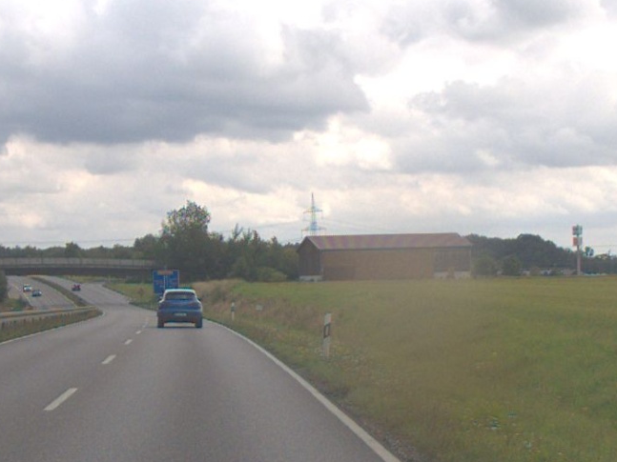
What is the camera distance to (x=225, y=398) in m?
20.9

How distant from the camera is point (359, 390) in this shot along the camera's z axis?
2170cm

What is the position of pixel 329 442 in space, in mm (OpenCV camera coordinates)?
(200, 1979, 15049)

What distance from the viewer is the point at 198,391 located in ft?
73.1

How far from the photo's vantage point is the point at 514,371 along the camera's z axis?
2716 centimetres

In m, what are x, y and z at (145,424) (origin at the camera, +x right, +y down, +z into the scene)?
(-1.81, 2.05, 17.01)

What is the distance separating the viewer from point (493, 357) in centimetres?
3016

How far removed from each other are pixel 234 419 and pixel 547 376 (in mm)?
8350

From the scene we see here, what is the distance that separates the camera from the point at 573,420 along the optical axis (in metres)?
18.8

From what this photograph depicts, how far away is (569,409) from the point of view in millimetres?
20282

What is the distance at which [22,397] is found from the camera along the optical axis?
68.5ft

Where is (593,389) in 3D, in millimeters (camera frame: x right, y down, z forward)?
(4087, 2172, 22250)

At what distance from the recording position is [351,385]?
23.7 metres
